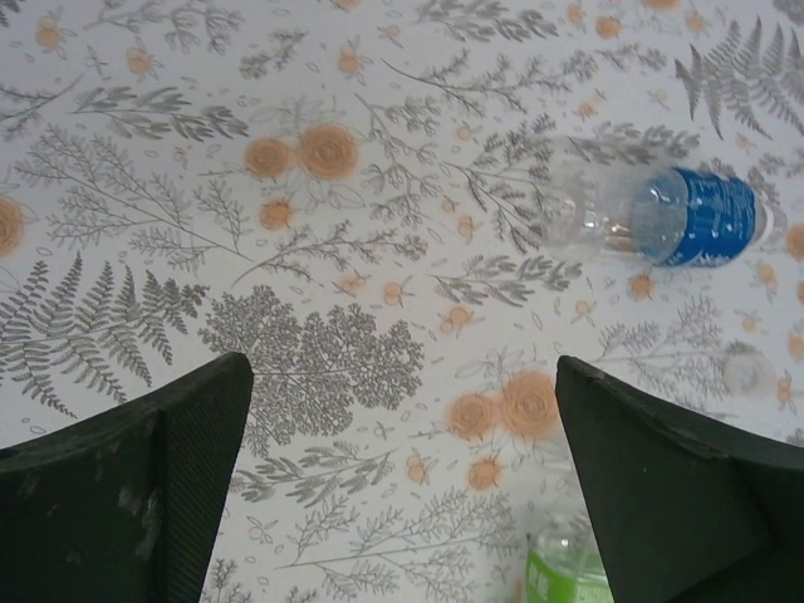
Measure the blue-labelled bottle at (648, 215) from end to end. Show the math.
Physical size ≈ 15.5 cm
Edge pixels: (545, 210), (768, 221)
Size in the image = √((768 - 545)² + (221 - 210)²) = 223 px
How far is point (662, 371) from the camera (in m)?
0.35
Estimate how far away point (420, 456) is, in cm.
32.5
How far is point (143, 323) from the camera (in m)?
0.31
